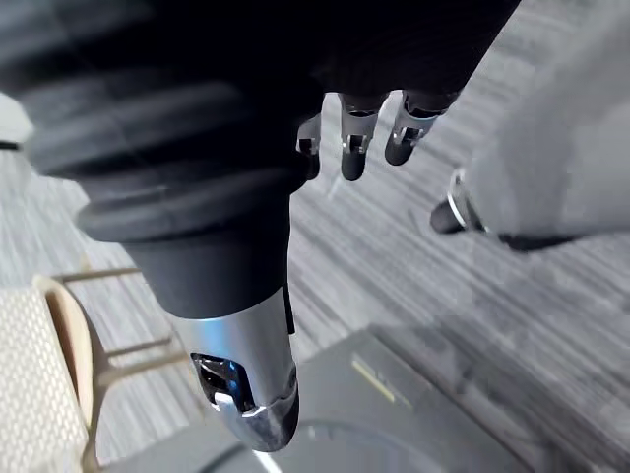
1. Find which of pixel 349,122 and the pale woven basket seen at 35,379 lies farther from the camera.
The pale woven basket seen at 35,379.
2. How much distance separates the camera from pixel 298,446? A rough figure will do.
~14 in.
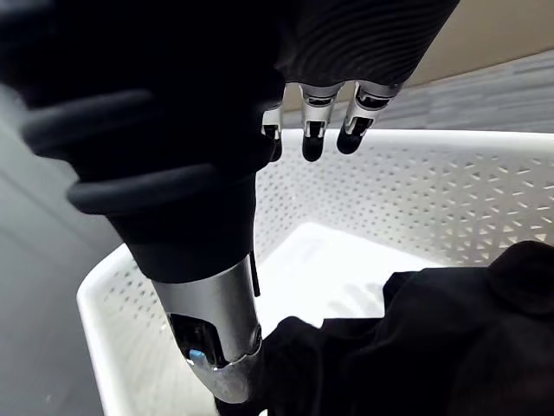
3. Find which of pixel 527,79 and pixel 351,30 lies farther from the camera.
Pixel 527,79.
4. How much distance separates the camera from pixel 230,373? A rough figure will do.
~3 in.
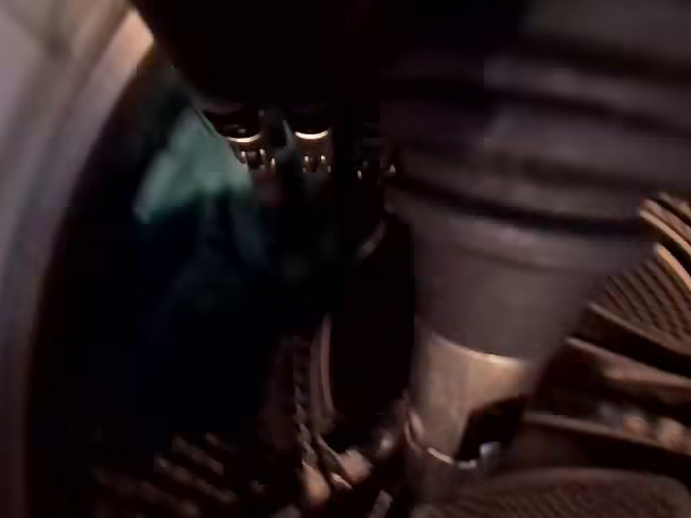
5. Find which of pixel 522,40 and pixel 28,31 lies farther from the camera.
Pixel 28,31.
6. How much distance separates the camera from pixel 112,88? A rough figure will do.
~4 in.
